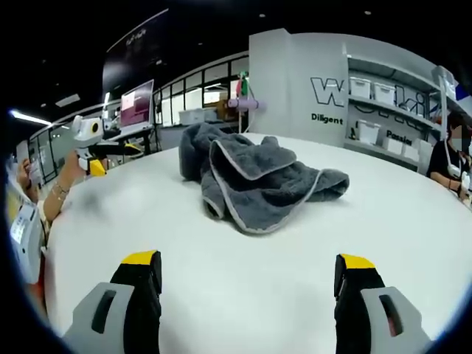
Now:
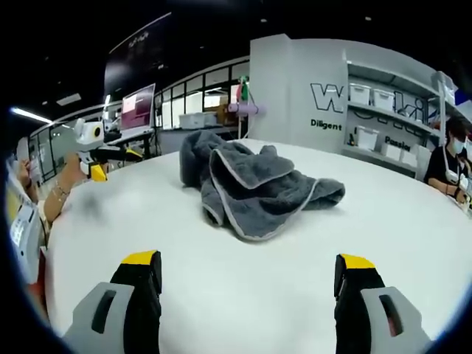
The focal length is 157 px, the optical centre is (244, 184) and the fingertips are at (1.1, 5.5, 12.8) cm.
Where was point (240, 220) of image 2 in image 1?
[241, 212]
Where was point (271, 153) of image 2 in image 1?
[272, 144]
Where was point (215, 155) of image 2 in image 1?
[215, 147]
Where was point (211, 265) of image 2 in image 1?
[211, 261]
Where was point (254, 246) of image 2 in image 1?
[257, 239]
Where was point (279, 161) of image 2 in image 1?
[280, 152]
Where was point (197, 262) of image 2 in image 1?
[197, 257]
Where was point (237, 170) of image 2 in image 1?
[238, 161]
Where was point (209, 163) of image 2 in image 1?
[209, 155]
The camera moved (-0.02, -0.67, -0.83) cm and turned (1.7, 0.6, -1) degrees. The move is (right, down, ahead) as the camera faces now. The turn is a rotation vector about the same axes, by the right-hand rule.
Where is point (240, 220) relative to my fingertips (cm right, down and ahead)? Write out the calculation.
Match in image 1: (241, 212)
Lens distortion: small
With the camera's turn undone = (241, 212) rotated by (-1.7, -0.6, 1) degrees = (239, 217)
Shift in y = 217 - 220 = -3 px, too small to triangulate
Estimated depth ≈ 22.6 cm
Right of the camera ≈ -0.7 cm
Down from the camera ≈ 5.4 cm
From the fingertips = (right, down, depth) - fingertips = (-0.7, 5.4, 22.6) - (1.1, 5.5, 12.8) = (-1.8, -0.1, 9.8) cm
Would the fingertips close on that exact spot? no
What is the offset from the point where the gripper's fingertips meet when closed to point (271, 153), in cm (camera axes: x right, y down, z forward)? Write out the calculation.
Match in image 1: (272, 144)
Lens distortion: small
With the camera's turn undone = (272, 144) rotated by (-1.7, -0.6, 1) degrees = (271, 149)
Shift in y = 149 - 153 = -4 px, too small to triangulate
Estimated depth ≈ 28.9 cm
Right of the camera = (x - centre x) * depth / focal length = (271 - 244) * 28.9 / 157 = 5.0 cm
Down from the camera = (y - centre y) * depth / focal length = (153 - 184) * 28.9 / 157 = -5.7 cm
From the fingertips = (right, down, depth) - fingertips = (5.0, -5.7, 28.9) - (1.1, 5.5, 12.8) = (3.9, -11.2, 16.1) cm
Would the fingertips close on that exact spot? no
